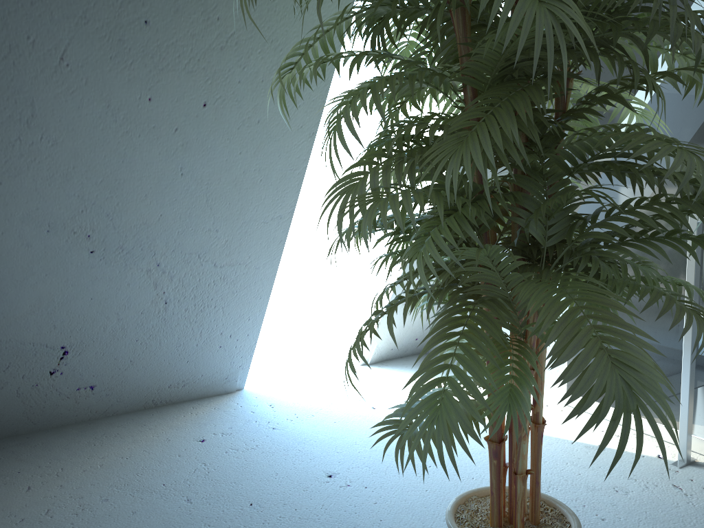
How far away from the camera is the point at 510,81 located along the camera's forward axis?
1099 millimetres

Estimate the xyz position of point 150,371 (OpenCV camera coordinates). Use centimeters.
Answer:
(-86, 46, 259)

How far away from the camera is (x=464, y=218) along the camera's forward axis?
42.6 inches

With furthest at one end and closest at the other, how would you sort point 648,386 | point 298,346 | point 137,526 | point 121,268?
point 298,346 > point 121,268 > point 137,526 > point 648,386

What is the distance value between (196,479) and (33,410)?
0.84 meters

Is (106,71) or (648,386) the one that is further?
(106,71)

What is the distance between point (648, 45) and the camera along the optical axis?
1259 mm

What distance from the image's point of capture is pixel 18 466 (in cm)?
221

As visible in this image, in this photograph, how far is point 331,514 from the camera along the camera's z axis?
1833mm

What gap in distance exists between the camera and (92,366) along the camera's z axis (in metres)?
2.41

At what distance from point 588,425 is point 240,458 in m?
1.68

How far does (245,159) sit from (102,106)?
0.49 meters

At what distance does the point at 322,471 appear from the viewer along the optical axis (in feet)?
6.91

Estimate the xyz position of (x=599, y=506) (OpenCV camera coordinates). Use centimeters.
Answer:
(75, 73, 184)

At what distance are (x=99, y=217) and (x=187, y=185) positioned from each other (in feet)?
0.96

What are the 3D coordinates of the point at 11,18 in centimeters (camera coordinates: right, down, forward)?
(-82, -59, 146)

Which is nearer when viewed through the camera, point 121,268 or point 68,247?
point 68,247

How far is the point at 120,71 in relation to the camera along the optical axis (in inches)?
65.3

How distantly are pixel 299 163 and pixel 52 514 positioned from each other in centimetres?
137

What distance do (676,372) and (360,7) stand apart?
5.96 feet

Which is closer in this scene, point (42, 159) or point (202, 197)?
point (42, 159)

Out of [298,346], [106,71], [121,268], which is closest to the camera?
[106,71]

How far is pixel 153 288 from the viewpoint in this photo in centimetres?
226
